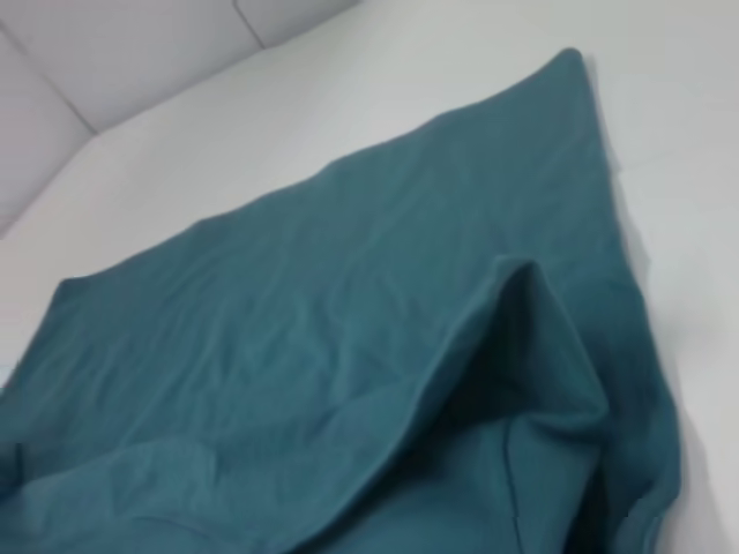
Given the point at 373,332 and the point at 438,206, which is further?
the point at 438,206

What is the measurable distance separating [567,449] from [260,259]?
1.060 ft

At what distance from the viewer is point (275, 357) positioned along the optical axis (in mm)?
422

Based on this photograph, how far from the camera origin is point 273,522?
318mm

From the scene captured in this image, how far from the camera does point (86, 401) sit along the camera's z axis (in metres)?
0.506

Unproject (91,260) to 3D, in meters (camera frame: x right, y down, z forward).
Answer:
(-0.297, -0.021, 0.737)

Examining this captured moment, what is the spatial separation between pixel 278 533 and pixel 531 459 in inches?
4.74

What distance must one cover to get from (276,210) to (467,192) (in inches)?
7.72

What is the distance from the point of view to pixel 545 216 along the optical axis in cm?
38.5

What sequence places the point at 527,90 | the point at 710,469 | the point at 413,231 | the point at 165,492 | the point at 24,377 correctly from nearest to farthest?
the point at 710,469 < the point at 165,492 < the point at 413,231 < the point at 527,90 < the point at 24,377

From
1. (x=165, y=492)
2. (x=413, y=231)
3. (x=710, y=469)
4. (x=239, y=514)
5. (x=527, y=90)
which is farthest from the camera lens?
(x=527, y=90)

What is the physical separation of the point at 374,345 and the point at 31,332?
0.436 meters

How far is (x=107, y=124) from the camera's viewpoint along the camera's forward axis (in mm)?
1192

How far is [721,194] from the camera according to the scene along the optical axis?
12.96 inches

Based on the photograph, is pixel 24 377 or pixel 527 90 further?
pixel 24 377

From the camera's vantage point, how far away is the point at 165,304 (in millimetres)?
561

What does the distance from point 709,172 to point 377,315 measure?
186mm

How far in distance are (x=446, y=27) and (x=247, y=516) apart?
53.0 centimetres

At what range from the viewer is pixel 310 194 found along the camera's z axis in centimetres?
57.1

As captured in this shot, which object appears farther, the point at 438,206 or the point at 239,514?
the point at 438,206

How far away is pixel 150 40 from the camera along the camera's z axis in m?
1.058

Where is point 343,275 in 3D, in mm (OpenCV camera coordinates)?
(-21, -3, 450)

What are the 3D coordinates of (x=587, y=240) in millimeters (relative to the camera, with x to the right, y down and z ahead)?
(106, -20, 352)
